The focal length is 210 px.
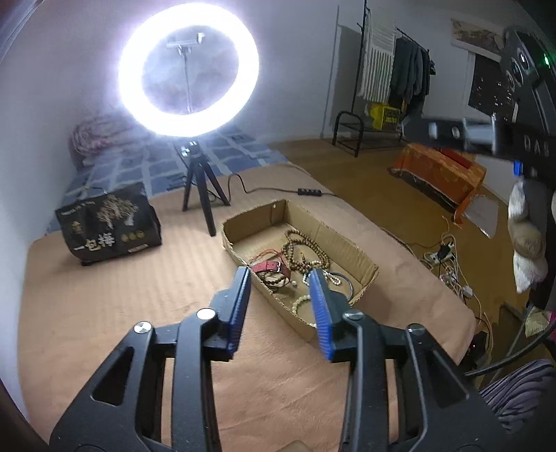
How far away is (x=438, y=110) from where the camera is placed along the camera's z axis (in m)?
1.84

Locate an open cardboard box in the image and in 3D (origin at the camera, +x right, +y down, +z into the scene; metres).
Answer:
(361, 257), at (0.146, 0.067, 0.355)

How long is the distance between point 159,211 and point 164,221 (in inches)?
1.94

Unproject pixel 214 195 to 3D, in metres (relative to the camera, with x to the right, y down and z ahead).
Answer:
(-0.179, -0.066, 0.573)

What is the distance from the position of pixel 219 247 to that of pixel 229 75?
0.34m

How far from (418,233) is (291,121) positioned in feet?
4.89

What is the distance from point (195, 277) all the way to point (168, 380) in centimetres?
19.4

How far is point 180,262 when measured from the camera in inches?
15.06

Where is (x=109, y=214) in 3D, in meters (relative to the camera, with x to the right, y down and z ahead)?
(-0.335, -0.009, 0.325)

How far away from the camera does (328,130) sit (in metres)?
2.16

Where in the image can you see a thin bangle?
(347,283)

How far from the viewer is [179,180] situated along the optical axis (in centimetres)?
66.0

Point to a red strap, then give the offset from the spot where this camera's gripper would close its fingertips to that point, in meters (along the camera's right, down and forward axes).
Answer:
(269, 267), offset (-0.014, 0.039, 0.191)

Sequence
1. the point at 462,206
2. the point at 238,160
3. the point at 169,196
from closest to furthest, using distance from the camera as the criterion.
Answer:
the point at 169,196 → the point at 238,160 → the point at 462,206

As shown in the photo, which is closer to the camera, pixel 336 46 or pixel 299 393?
pixel 299 393

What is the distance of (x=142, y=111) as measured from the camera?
0.957 ft

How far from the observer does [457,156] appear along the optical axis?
125.7 centimetres

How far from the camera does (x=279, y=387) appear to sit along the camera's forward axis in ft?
0.73

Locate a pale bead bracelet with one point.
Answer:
[300, 301]

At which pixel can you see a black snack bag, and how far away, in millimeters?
(107, 222), 330 millimeters

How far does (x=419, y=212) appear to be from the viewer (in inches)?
46.15

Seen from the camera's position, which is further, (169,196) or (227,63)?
(169,196)
